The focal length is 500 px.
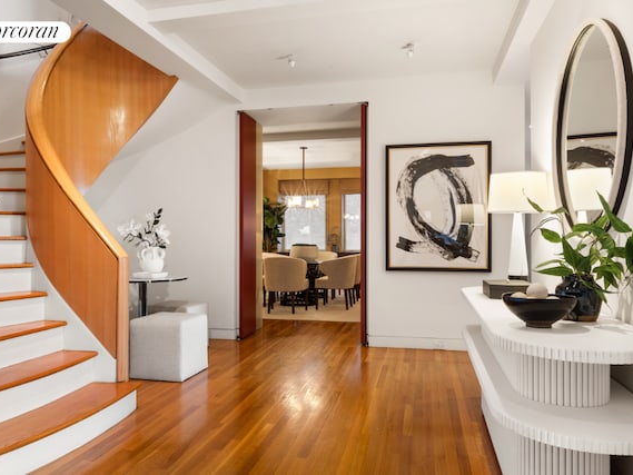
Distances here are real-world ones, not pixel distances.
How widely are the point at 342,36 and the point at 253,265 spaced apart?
2.92 metres

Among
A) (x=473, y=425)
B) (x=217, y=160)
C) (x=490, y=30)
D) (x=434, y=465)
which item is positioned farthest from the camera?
(x=217, y=160)

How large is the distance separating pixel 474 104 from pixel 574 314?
3508 millimetres

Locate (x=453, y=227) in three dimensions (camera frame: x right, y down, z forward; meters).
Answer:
(1.40, -0.10, 5.12)

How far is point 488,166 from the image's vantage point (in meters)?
5.03

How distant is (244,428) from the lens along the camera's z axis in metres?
2.97

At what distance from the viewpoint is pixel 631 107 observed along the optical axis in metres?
2.05

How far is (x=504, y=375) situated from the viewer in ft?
7.53

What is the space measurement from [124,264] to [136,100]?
7.53 ft

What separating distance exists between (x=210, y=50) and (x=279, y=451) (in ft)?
11.6

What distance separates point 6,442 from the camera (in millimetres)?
2328

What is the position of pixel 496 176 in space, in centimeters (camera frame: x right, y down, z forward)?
(119, -40, 331)

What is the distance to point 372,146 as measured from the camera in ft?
17.5

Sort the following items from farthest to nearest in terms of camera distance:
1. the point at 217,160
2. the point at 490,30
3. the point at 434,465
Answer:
the point at 217,160 → the point at 490,30 → the point at 434,465

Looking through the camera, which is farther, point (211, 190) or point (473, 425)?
point (211, 190)

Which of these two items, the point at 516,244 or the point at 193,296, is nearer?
the point at 516,244

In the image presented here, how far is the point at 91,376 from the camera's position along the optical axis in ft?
10.9

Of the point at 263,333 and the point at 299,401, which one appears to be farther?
the point at 263,333

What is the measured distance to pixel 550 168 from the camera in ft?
10.5

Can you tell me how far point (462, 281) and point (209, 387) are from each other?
277 cm

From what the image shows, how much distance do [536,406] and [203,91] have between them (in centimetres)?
458

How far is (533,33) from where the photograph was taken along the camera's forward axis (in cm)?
375

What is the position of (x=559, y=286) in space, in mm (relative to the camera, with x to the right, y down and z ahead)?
(1041, 210, 2158)
